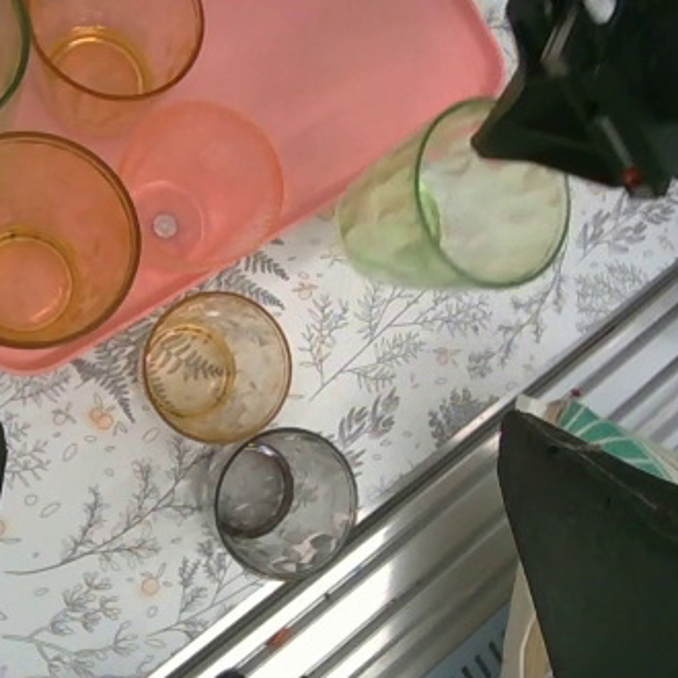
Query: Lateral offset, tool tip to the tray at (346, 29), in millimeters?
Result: Maybe 60 mm right.
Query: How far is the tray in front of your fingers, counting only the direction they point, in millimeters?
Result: 386 mm more.
